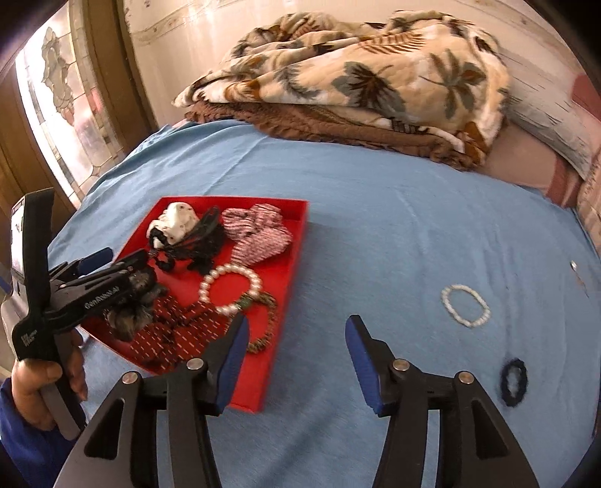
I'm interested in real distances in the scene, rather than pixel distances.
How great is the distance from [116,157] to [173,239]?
3.188ft

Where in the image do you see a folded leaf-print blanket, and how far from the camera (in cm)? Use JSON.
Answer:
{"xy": [357, 75], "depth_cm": 32.3}

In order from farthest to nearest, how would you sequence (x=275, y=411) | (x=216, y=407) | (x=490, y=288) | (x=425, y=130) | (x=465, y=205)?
1. (x=425, y=130)
2. (x=465, y=205)
3. (x=490, y=288)
4. (x=275, y=411)
5. (x=216, y=407)

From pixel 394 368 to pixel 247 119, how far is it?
59.3 centimetres

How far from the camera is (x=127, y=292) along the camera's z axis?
0.500 ft

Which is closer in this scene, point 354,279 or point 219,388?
point 219,388

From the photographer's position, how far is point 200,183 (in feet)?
1.275

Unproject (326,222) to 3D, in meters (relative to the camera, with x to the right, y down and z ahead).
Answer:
(0.039, -0.049, 0.301)

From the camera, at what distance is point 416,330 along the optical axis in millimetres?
201

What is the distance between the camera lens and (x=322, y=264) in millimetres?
261

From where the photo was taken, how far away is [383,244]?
0.271 meters

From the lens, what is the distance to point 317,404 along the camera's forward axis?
0.167 metres

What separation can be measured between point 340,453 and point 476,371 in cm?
15.6

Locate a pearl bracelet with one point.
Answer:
(229,289)

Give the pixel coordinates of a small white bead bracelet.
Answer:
(465, 304)

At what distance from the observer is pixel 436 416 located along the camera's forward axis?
0.466 feet

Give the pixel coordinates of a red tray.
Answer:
(296, 240)

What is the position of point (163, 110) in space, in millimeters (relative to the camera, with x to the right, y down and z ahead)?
(-682, -768, 853)

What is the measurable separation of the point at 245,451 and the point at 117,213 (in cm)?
47.1

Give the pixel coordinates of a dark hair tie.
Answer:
[514,380]

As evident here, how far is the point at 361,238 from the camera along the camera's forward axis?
11.02 inches

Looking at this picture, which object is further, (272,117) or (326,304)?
(272,117)
